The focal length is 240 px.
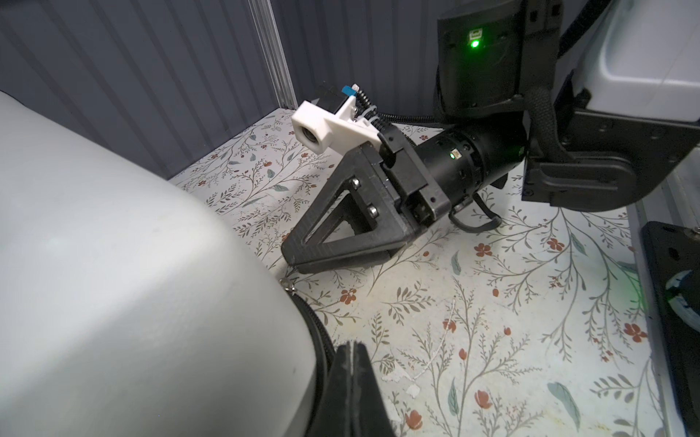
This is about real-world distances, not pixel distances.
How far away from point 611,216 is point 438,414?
0.300m

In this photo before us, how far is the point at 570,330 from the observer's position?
0.218m

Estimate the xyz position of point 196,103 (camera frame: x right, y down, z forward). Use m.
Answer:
(-0.340, -0.239, 0.541)

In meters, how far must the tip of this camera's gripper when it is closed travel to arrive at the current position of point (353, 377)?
0.020

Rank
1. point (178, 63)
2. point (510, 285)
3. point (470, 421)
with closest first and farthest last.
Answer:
point (470, 421), point (510, 285), point (178, 63)

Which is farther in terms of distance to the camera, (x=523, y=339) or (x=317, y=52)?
(x=317, y=52)

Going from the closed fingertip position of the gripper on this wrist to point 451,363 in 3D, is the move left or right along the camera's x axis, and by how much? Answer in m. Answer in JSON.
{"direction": "right", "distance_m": 0.089}

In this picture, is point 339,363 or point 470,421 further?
point 470,421

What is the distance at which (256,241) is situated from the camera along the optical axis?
346mm

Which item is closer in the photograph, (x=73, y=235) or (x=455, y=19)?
(x=73, y=235)

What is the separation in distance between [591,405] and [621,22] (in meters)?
0.235

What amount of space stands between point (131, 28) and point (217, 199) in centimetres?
31.2

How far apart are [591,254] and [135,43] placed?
73.7 cm

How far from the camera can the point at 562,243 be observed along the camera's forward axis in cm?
27.7

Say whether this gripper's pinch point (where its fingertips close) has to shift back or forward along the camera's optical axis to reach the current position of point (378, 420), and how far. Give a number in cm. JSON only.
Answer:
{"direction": "back", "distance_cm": 3.4}

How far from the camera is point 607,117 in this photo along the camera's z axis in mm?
137

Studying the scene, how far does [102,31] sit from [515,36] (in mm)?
587

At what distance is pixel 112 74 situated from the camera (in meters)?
0.418

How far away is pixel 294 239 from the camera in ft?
0.531

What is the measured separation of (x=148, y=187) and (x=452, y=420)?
0.778 ft

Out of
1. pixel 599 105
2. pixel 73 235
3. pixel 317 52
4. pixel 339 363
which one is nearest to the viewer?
pixel 73 235

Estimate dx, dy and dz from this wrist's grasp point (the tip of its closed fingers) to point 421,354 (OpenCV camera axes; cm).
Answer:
(6.5, 6.4, 12.8)

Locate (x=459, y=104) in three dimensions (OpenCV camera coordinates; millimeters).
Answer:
(76, -75, 172)

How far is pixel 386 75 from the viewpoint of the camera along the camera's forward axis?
1.784 feet

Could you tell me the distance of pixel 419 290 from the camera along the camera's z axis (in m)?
0.263

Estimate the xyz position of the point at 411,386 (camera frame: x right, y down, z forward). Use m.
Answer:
(0.051, 0.133, 0.207)

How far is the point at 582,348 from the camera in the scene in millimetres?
207
